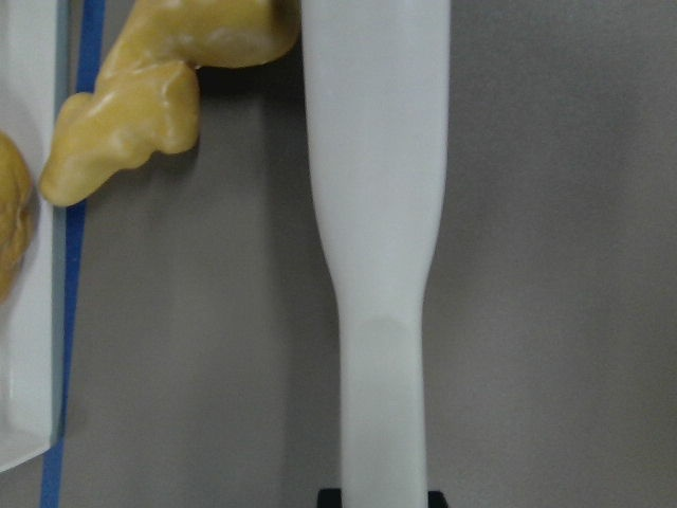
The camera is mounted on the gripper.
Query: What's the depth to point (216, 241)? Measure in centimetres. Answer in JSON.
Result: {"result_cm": 21.6}
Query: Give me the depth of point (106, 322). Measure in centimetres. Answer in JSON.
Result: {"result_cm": 22.8}
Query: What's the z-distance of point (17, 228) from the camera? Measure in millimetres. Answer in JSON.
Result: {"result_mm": 213}
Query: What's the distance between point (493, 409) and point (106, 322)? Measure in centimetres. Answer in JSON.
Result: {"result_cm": 18.0}
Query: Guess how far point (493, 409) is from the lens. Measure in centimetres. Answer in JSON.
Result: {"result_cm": 21.2}
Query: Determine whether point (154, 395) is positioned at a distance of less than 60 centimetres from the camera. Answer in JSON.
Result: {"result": true}
